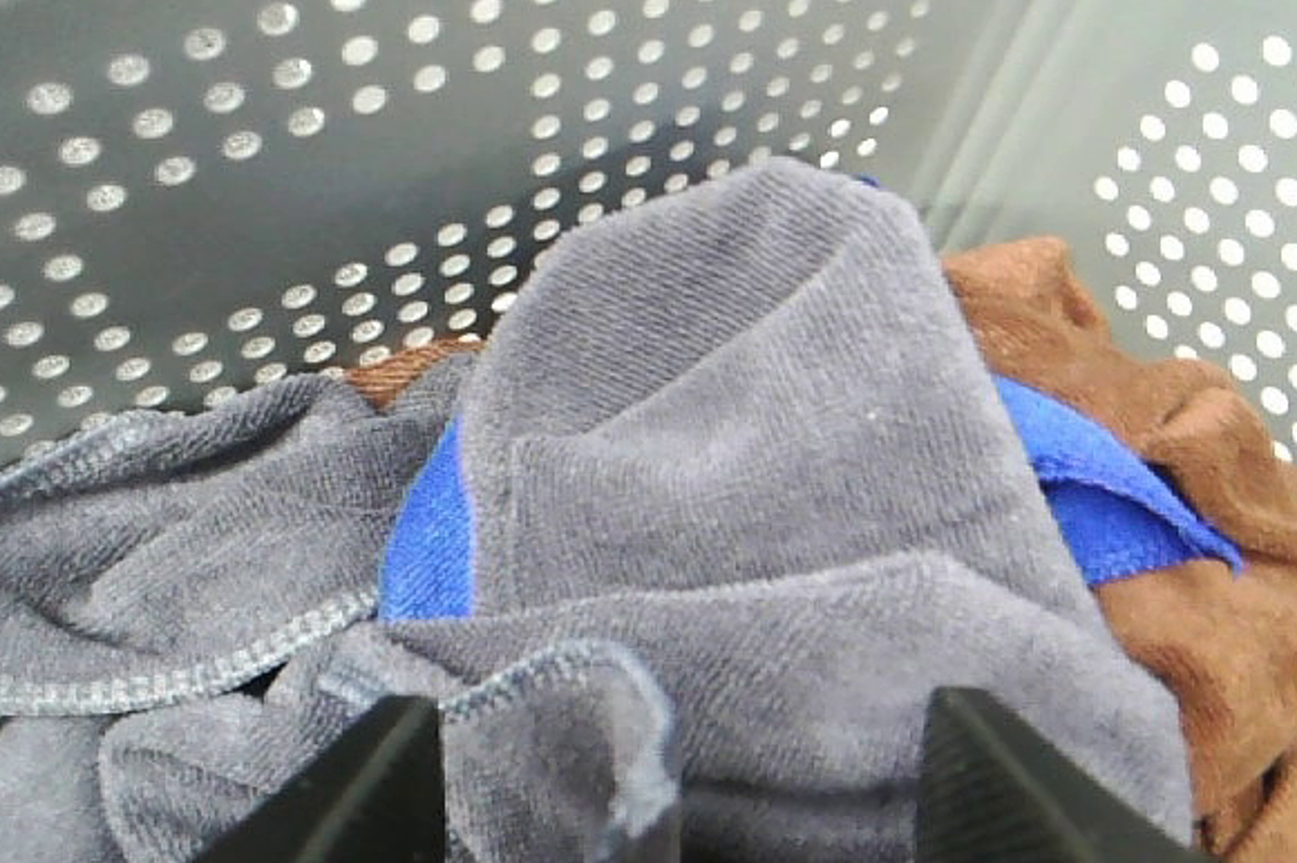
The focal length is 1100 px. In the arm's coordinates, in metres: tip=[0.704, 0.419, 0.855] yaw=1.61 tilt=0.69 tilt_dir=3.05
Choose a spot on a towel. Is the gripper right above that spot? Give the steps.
Towel: at (727, 508)
Where the gripper would land: (677, 771)
Gap right in the image ≈ 0.013 m
Gap up in the image ≈ 0.041 m
Image right, in the arm's axes = (cos(yaw), sin(yaw)) = (cos(1.61), sin(1.61)) = (-0.039, 0.999)
Image up, in the arm's axes = (-sin(yaw), cos(yaw)) = (-0.999, -0.039)
Move = gap right × image right + gap up × image up = 0.013 × (-0.039, 0.999) + 0.041 × (-0.999, -0.039) = (-0.041, 0.011) m
Target = tip + move = (0.704, 0.419) + (-0.041, 0.011) = (0.663, 0.430) m
Length of the move = √((-0.041)² + 0.011²) = 0.042 m
Lined up (within 0.02 m)? 0.042 ≥ 0.02, so no
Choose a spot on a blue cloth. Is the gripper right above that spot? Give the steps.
Blue cloth: at (1096, 497)
Where the gripper would land: (677, 771)
Gap right in the image ≈ 0.079 m
Gap up in the image ≈ 0.050 m
Image right, in the arm's axes = (cos(yaw), sin(yaw)) = (cos(1.61), sin(1.61)) = (-0.039, 0.999)
Image up, in the arm's axes = (-sin(yaw), cos(yaw)) = (-0.999, -0.039)
Move = gap right × image right + gap up × image up = 0.079 × (-0.039, 0.999) + 0.050 × (-0.999, -0.039) = (-0.053, 0.077) m
Target = tip + move = (0.704, 0.419) + (-0.053, 0.077) = (0.651, 0.496) m
Length of the move = √((-0.053)² + 0.077²) = 0.093 m
Lined up (within 0.02 m)? 0.093 ≥ 0.02, so no
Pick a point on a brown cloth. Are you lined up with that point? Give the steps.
Brown cloth: at (1242, 622)
Where the gripper would land: (677, 771)
Gap right in the image ≈ 0.105 m
Gap up in the image ≈ 0.030 m
Image right, in the arm's axes = (cos(yaw), sin(yaw)) = (cos(1.61), sin(1.61)) = (-0.039, 0.999)
Image up, in the arm's axes = (-sin(yaw), cos(yaw)) = (-0.999, -0.039)
Move = gap right × image right + gap up × image up = 0.105 × (-0.039, 0.999) + 0.030 × (-0.999, -0.039) = (-0.034, 0.104) m
Target = tip + move = (0.704, 0.419) + (-0.034, 0.104) = (0.670, 0.523) m
Length of the move = √((-0.034)² + 0.104²) = 0.109 m
Lined up (within 0.02 m)? 0.109 ≥ 0.02, so no
